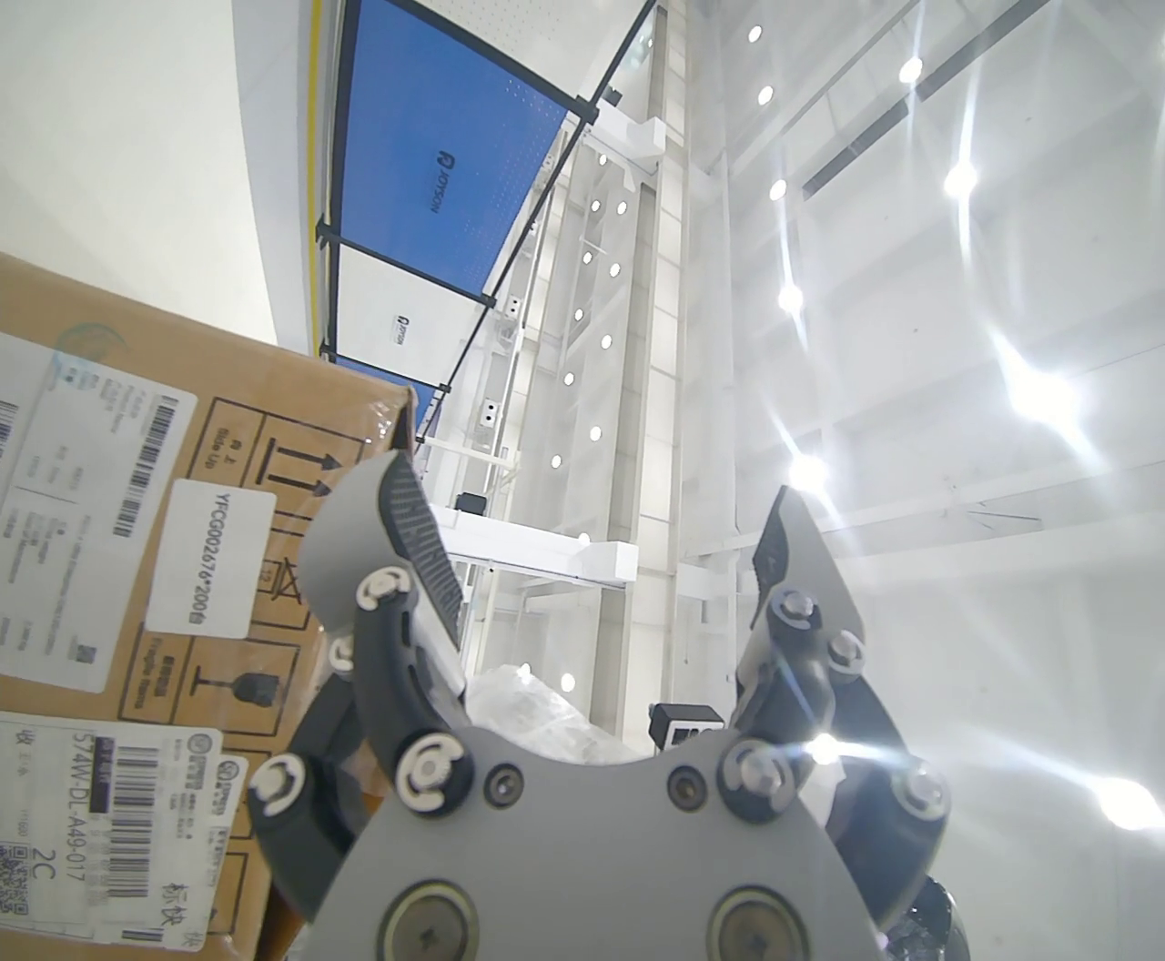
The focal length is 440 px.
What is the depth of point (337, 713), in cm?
7.7
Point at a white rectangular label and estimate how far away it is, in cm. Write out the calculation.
Position in the image: (216, 531)
Endpoints: (194, 633), (225, 487)
Size in the image = sqrt((225 - 194)^2 + (633 - 487)^2) = 149 px
Physical size: about 4.2 cm
Depth = focal length * physical size / size in the image = 440 * 4.2 / 149 = 12.4 cm
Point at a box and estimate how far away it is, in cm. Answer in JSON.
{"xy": [252, 421], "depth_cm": 13.4}
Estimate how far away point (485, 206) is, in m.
2.39
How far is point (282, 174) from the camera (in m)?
1.86
